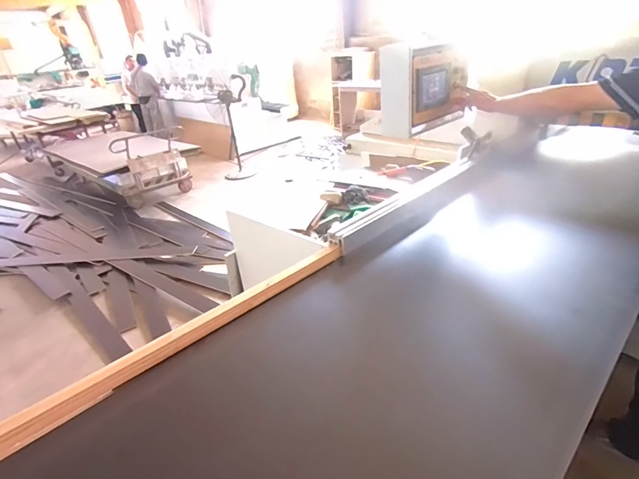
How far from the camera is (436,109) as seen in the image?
1.524 metres

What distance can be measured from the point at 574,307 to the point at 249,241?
4.469 ft

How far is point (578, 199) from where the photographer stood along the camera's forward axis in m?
1.462

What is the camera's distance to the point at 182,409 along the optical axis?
0.718 metres

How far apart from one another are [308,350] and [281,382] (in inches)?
3.73

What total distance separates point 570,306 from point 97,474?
5.107 ft

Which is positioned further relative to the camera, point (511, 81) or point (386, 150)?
point (386, 150)

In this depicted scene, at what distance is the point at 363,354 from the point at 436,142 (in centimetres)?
194.4

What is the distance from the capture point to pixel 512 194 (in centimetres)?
171.4

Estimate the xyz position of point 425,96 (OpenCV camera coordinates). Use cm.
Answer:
(40.8, -55.0, 140.6)

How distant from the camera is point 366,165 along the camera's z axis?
2.298 meters

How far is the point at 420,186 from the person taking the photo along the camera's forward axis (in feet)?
4.955

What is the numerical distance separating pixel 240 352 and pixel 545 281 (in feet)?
4.351

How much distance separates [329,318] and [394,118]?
87.6cm

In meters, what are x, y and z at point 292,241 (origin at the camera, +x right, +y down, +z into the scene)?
(-0.131, 0.007, 1.777)

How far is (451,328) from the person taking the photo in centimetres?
97.4

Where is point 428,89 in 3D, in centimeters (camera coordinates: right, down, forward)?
(41.9, -57.5, 140.4)

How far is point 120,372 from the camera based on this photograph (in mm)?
784

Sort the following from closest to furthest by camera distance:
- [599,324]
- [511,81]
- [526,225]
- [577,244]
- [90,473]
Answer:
1. [90,473]
2. [599,324]
3. [577,244]
4. [526,225]
5. [511,81]

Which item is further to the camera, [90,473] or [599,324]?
[599,324]

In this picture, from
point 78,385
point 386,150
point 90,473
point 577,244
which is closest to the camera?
point 90,473

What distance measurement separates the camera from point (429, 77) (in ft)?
4.527

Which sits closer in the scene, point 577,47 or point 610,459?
point 610,459
